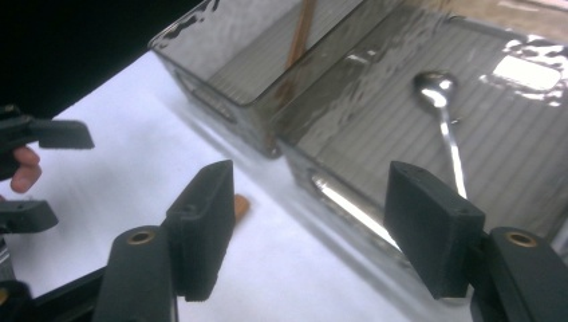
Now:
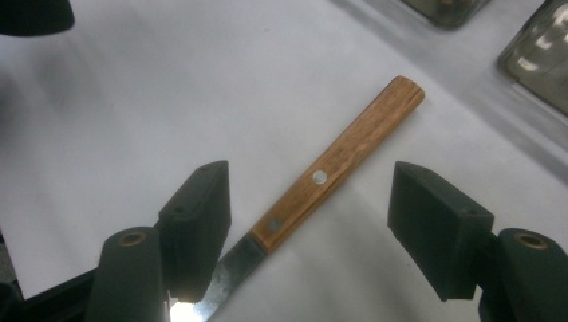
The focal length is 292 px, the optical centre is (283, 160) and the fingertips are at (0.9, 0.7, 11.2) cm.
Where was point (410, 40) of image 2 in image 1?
[253, 167]
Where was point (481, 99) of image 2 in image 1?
[286, 199]
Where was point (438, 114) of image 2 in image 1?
[264, 210]
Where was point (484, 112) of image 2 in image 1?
[287, 206]
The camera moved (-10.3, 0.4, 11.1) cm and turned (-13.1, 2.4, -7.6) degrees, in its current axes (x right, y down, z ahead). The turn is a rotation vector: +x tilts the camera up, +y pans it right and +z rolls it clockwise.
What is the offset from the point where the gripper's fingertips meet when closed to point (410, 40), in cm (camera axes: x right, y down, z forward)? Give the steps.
Same point in image 1: (253, 167)
Lens distortion: small
Corrected for the turn = (253, 167) rotated by (13.1, -2.4, 7.6) degrees = (244, 94)
Parallax in x = 244 − 410 = -166 px
Pixels from centre = 244 − 283 = -39 px
Depth = (focal length × move right − pixels from centre × move ahead) ÷ parallax = (292 × (-10.3) − (-39) × 11.1) ÷ (-166) = (-3007.6 − (-432.9)) ÷ (-166) = -2574.7 ÷ (-166) = 15.5 cm
Right of the camera = (x − centre x) × depth ÷ focal length = (410 − 283) × 15.5 ÷ 292 = 6.7 cm
Down from the camera = (y − centre y) × depth ÷ focal length = (40 − 160) × 15.5 ÷ 292 = -6.4 cm
Offset = (right, down, depth) − fingertips = (6.7, -6.4, 15.5) − (0.9, 0.7, 11.2) = (5.8, -7.1, 4.3) cm
Between the fingers? no
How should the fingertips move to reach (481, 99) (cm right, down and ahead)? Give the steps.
Same point in image 1: (286, 199)
Lens distortion: small
Corrected for the turn = (286, 199) rotated by (13.1, -2.4, 7.6) degrees = (273, 131)
Parallax in x = 273 − 481 = -208 px
Pixels from centre = 273 − 283 = -10 px
Depth = (focal length × move right − pixels from centre × move ahead) ÷ parallax = (292 × (-10.3) − (-10) × 11.1) ÷ (-208) = (-3007.6 − (-111)) ÷ (-208) = -2896.6 ÷ (-208) = 13.9 cm
Right of the camera = (x − centre x) × depth ÷ focal length = (481 − 283) × 13.9 ÷ 292 = 9.4 cm
Down from the camera = (y − centre y) × depth ÷ focal length = (99 − 160) × 13.9 ÷ 292 = -2.9 cm
Offset = (right, down, depth) − fingertips = (9.4, -2.9, 13.9) − (0.9, 0.7, 11.2) = (8.5, -3.6, 2.7) cm
Between the fingers? no
